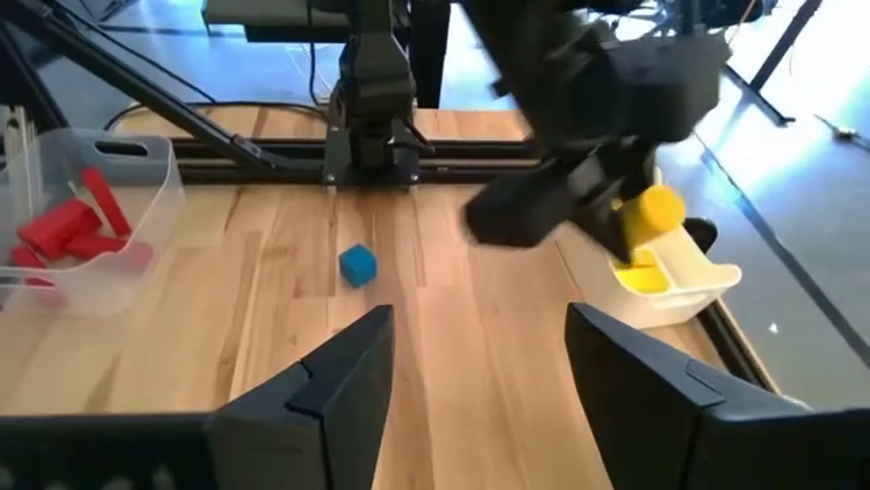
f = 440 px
- In terms of width, is the blue block at (x=358, y=263) larger than 22 mm? Write 1 for yes and 0 for no.
= 1
- The white bin at (x=98, y=285) is where the blue block at (x=358, y=263) has to end up. Which way does it move, left or right?
= left
- Pick the red block at (x=71, y=219) as your reference: is the blue block at (x=358, y=263) to the left or to the right in the frame?
= right
